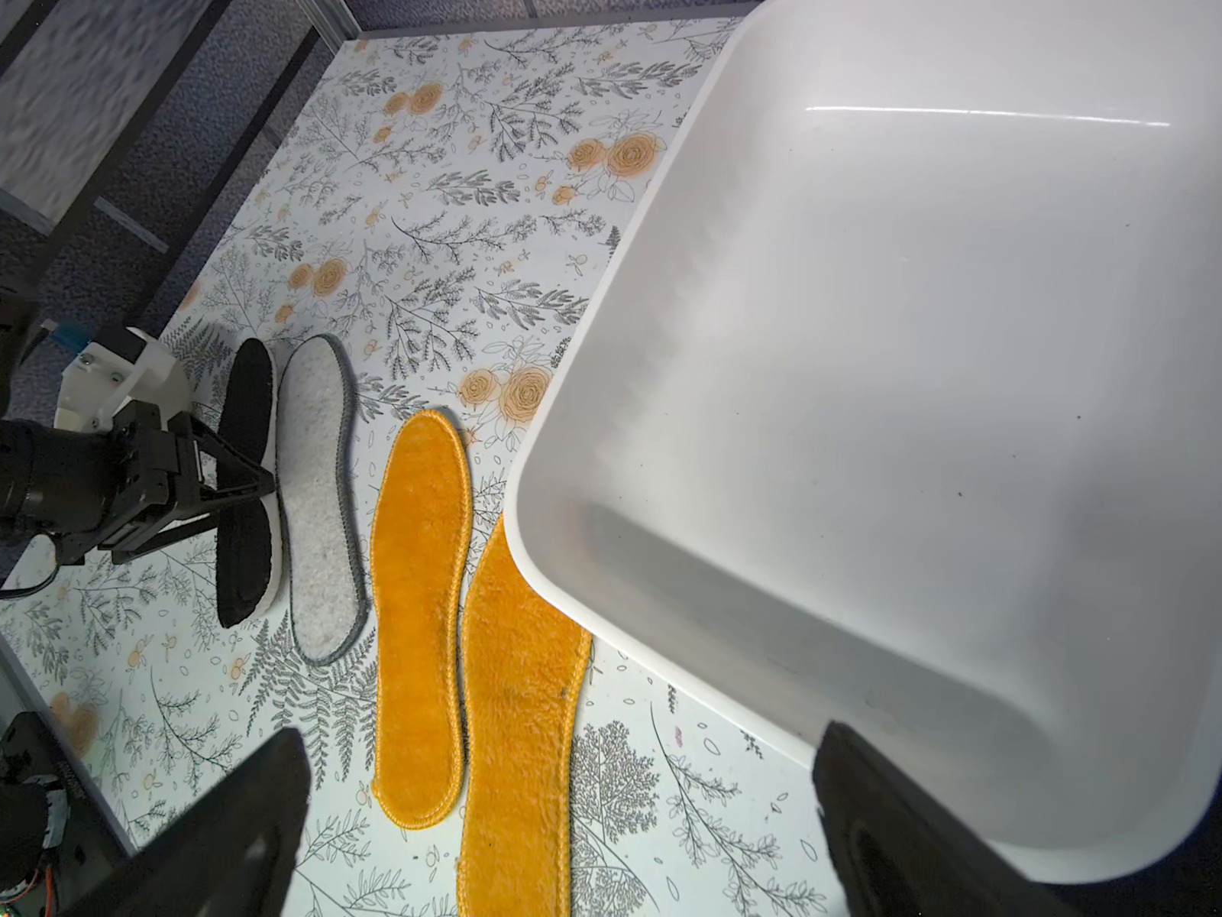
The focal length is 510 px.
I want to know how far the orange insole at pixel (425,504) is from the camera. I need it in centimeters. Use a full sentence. The orange insole at pixel (425,504) appears at a camera distance of 34.4 centimeters.
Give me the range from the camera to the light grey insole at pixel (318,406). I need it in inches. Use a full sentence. In this image, the depth of the light grey insole at pixel (318,406) is roughly 16.4 inches.
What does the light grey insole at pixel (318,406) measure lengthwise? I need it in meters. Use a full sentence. The actual length of the light grey insole at pixel (318,406) is close to 0.255 meters.
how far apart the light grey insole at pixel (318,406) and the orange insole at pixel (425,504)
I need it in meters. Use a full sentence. The vector from the light grey insole at pixel (318,406) to the orange insole at pixel (425,504) has a length of 0.146 meters.
